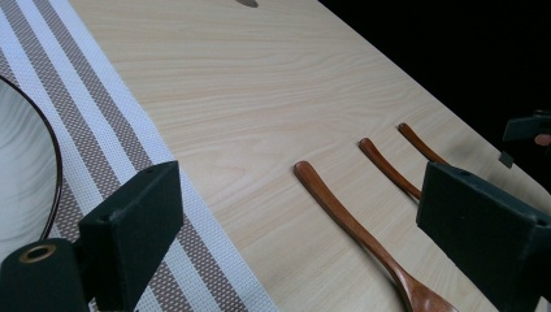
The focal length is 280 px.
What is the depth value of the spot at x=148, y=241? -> 7.4 cm.
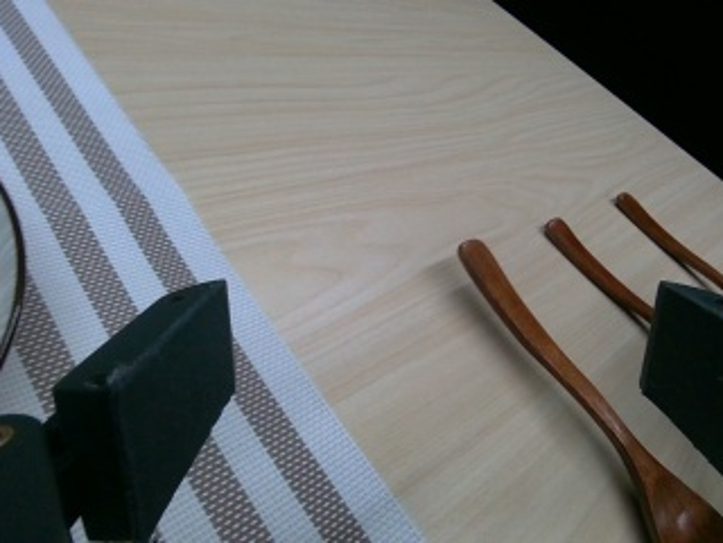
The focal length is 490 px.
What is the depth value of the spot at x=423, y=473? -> 16.3 cm.
